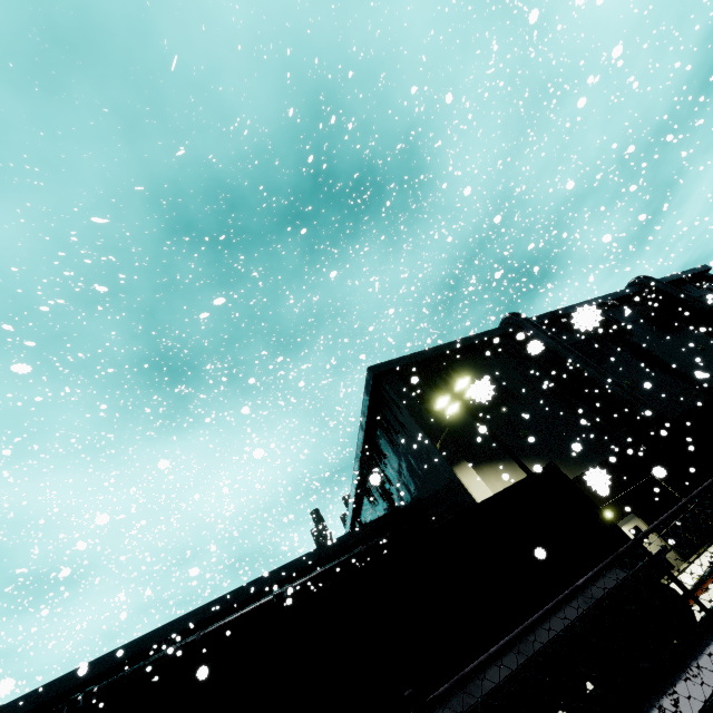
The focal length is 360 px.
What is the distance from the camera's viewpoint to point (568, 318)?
2950 centimetres

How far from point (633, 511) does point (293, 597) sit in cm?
1859

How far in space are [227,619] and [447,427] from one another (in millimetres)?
16208

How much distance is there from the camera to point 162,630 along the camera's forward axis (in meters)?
19.6

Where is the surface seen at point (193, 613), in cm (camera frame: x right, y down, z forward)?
(-929, 1462, 2030)

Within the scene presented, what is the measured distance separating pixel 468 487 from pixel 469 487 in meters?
0.06

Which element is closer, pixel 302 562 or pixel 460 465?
pixel 460 465

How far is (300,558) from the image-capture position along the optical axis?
2284 centimetres

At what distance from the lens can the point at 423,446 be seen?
776 inches

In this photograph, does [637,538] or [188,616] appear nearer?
[637,538]

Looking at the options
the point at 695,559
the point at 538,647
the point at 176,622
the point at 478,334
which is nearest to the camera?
the point at 538,647

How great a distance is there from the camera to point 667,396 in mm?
23812

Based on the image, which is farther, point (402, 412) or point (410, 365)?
point (410, 365)

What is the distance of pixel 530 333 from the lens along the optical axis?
1002 inches

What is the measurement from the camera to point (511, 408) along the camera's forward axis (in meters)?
21.9

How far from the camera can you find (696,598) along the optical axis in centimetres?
250

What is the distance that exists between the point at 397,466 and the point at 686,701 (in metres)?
19.4

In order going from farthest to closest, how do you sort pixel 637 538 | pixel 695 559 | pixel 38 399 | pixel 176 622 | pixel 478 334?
pixel 478 334
pixel 176 622
pixel 695 559
pixel 38 399
pixel 637 538

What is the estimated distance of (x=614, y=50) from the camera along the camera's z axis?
5.55 metres

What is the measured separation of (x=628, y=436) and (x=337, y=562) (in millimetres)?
18808

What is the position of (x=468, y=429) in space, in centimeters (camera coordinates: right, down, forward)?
(639, 417, 2036)

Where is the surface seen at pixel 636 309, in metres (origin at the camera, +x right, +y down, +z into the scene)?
(25.30, -4.27, 32.19)

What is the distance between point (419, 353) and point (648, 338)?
20.2 meters
